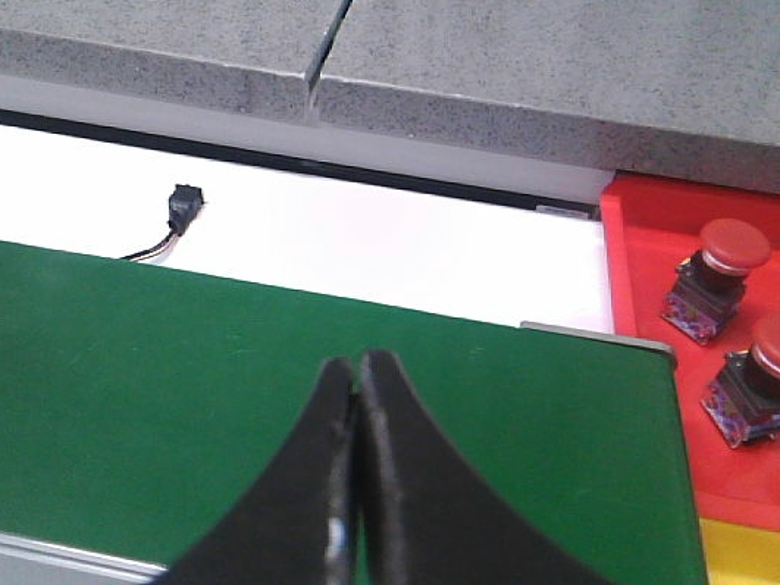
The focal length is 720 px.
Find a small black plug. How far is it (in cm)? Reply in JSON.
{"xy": [185, 202], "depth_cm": 51.1}
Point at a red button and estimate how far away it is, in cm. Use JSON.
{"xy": [736, 246], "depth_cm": 41.2}
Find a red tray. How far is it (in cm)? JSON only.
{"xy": [763, 485], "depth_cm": 38.7}
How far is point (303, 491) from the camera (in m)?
0.075
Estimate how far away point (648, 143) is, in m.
0.476
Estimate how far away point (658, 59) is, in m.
0.531
